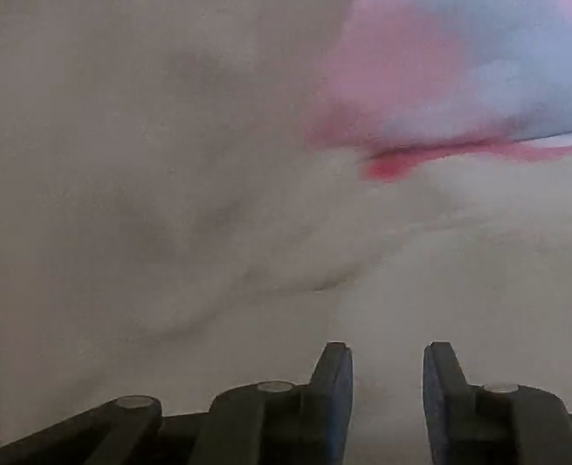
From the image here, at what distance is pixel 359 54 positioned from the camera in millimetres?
524

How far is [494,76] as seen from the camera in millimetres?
466

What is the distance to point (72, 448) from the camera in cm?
8.2

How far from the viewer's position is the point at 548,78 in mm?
447

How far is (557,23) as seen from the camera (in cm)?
44.9

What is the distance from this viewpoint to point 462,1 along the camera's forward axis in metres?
0.483
